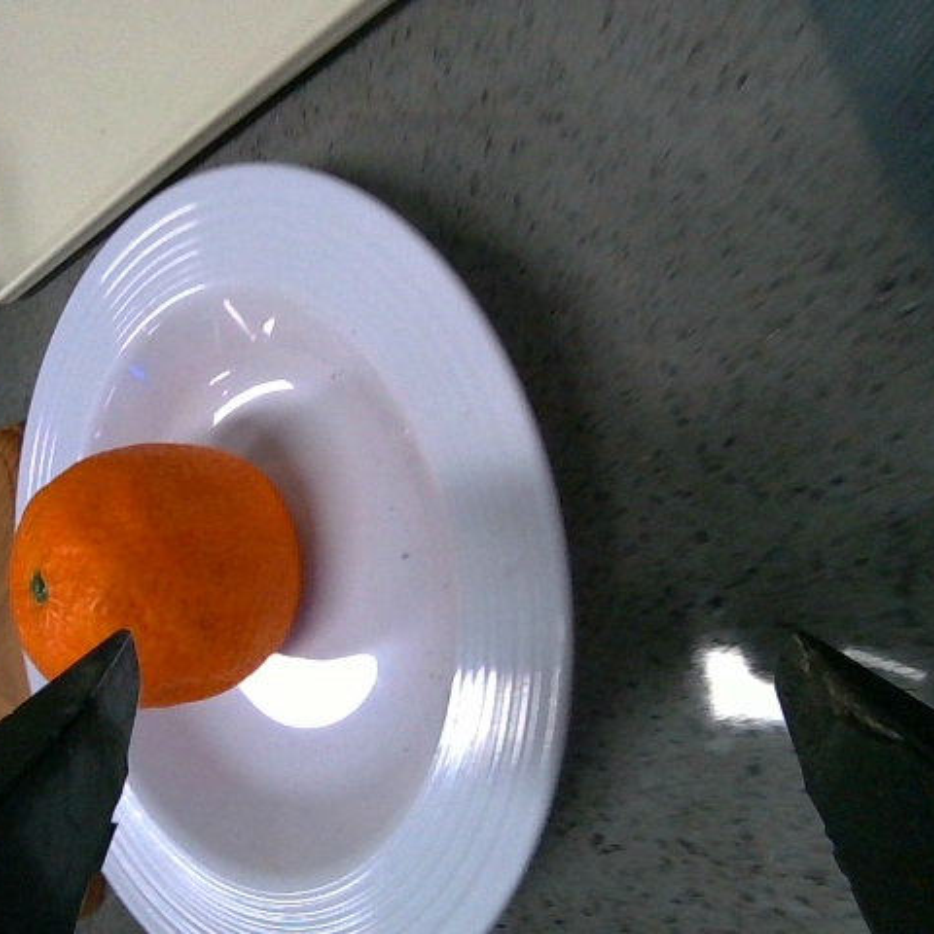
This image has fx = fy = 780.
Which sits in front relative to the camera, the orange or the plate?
plate

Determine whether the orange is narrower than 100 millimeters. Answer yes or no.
Yes

